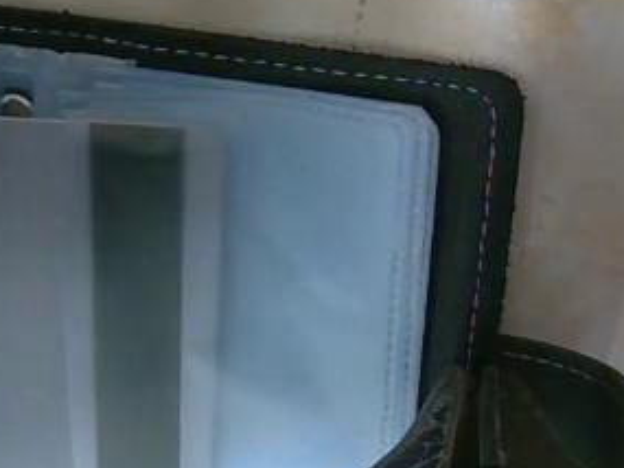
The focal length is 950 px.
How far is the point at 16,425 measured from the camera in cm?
16.2

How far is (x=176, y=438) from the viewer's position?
6.61 inches

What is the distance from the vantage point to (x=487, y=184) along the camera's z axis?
0.139 meters

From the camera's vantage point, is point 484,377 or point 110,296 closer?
point 484,377

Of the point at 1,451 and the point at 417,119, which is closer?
the point at 417,119

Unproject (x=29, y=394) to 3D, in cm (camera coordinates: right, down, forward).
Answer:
(-4.3, 2.5, 16.0)

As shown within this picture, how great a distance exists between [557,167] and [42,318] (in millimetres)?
82

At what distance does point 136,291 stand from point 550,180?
2.66 inches

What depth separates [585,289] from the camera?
0.141 meters

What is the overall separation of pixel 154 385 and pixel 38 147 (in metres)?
0.043

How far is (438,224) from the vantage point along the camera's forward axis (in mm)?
143

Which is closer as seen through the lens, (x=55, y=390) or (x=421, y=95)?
(x=421, y=95)

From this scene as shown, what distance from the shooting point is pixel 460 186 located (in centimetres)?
14.0

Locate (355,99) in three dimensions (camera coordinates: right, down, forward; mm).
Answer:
(7, -20, 142)

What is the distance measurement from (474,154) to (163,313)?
5.7 cm

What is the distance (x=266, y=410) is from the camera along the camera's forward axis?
0.530 feet

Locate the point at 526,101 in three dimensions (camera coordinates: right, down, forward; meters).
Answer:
(0.031, -0.019, 0.135)

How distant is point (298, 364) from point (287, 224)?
24 mm

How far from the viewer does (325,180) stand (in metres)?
0.146

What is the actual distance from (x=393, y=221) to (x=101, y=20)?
0.054 meters

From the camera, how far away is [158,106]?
152 millimetres
